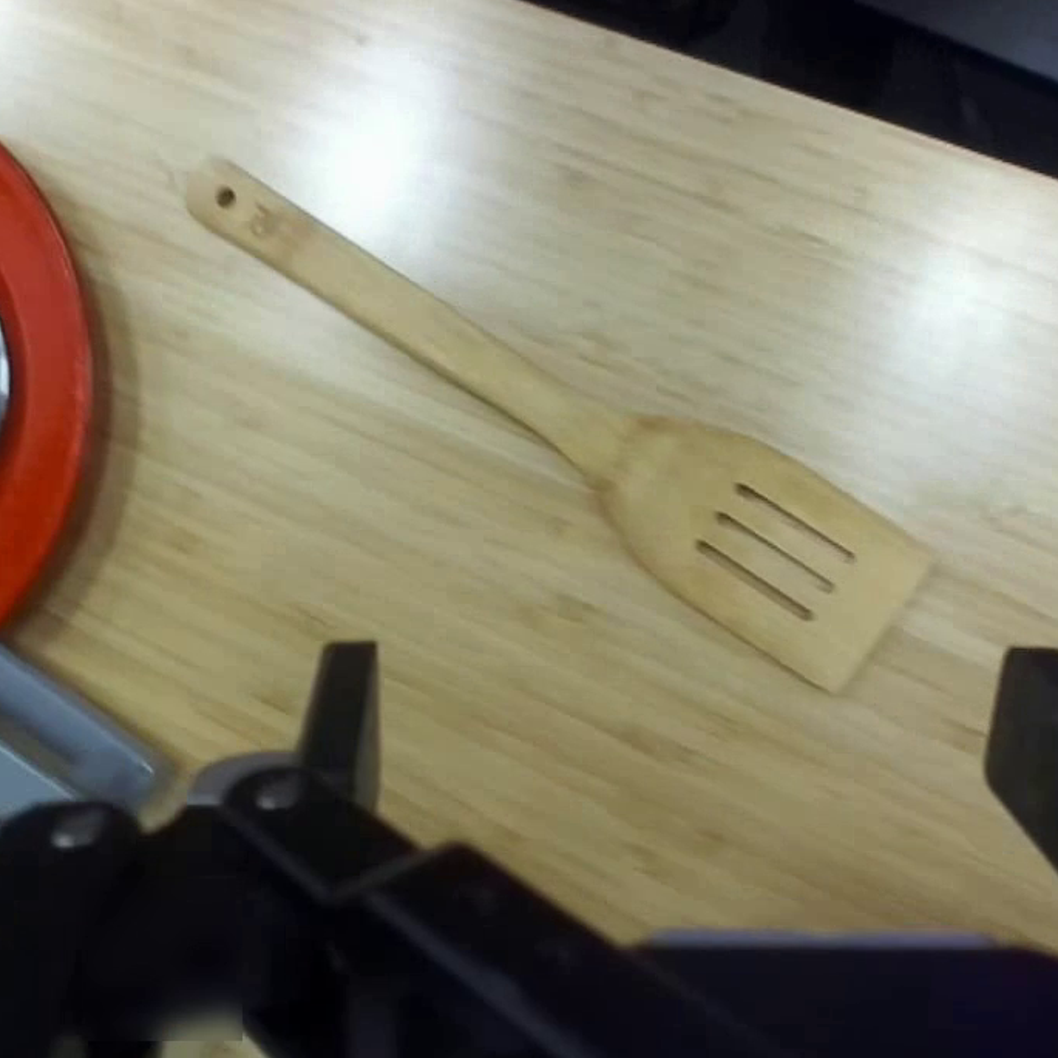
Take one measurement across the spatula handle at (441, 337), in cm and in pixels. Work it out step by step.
Actual span ≈ 19.5 cm
Edge pixels: (192, 174), (616, 452)
Span in the image = √((616 - 192)² + (452 - 174)²) = 507 px
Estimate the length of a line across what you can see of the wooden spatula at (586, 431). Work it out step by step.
Actual span ≈ 30.4 cm
Edge pixels: (191, 177), (887, 625)
Span in the image = √((887 - 191)² + (625 - 177)²) = 828 px
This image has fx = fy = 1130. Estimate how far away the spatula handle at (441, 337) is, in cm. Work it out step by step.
Depth = focal length × actual span / span in the image = 1130 × 19.5 / 507 = 43.5 cm
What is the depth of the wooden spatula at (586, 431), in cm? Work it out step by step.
Depth = focal length × actual span / span in the image = 1130 × 30.4 / 828 = 41.5 cm
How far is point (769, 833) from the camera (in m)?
0.397
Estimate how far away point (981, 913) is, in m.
0.383
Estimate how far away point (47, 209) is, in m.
0.430
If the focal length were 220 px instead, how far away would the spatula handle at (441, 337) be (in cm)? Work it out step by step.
Depth = focal length × actual span / span in the image = 220 × 19.5 / 507 = 8.5 cm
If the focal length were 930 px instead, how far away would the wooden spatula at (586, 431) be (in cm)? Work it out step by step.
Depth = focal length × actual span / span in the image = 930 × 30.4 / 828 = 34.1 cm
